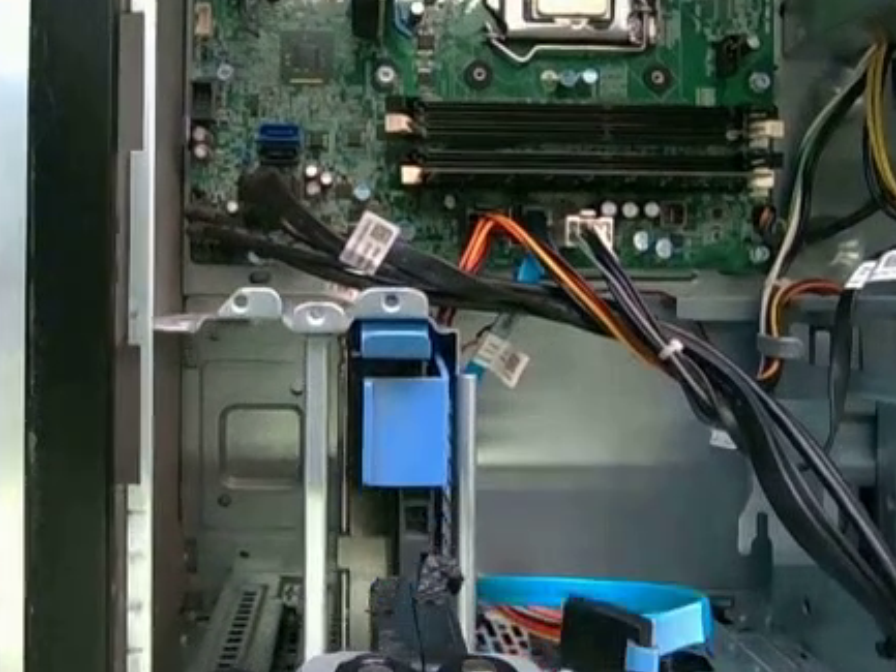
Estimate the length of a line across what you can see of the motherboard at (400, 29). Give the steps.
Real span ~ 24.3 cm
Edge pixels: (191, 29), (772, 29)
Span in the image = 772 - 191 = 581 px
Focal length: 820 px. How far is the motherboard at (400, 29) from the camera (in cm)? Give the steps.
Depth = focal length * real span / span in the image = 820 * 24.3 / 581 = 34.3 cm
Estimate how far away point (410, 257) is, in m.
0.27
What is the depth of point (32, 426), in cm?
17.9
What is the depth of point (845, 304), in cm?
27.9
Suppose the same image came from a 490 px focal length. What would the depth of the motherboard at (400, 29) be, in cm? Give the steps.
Depth = focal length * real span / span in the image = 490 * 24.3 / 581 = 20.5 cm
